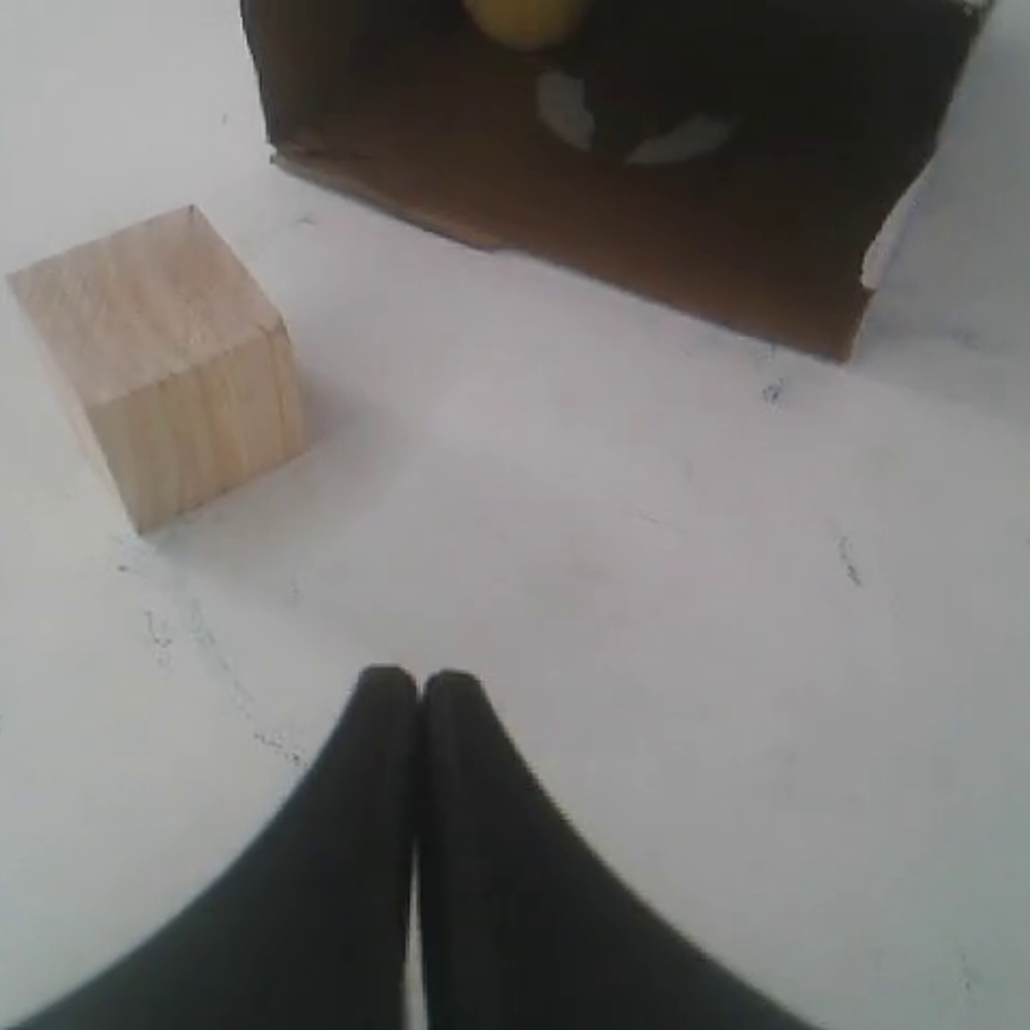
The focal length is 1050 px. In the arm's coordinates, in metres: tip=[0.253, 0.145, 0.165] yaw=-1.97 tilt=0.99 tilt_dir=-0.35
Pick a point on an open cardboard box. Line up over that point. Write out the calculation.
Open cardboard box: at (715, 247)
Where the gripper would land: (450, 1008)
Offset right in the image ≈ 0.104 m
Offset up in the image ≈ 0.258 m
Image right, in the arm's axes = (cos(yaw), sin(yaw)) = (cos(-1.97), sin(-1.97)) = (-0.389, -0.921)
Image up, in the arm's axes = (-sin(yaw), cos(yaw)) = (0.921, -0.389)
Move = offset right × image right + offset up × image up = 0.104 × (-0.389, -0.921) + 0.258 × (0.921, -0.389) = (0.197, -0.196) m
New position = tip + move = (0.253, 0.145) + (0.197, -0.196) = (0.450, -0.051) m
Distance to move = √(0.197² + (-0.196)²) = 0.278 m
Already lined up (within 0.02 m)? 0.278 ≥ 0.02, so no
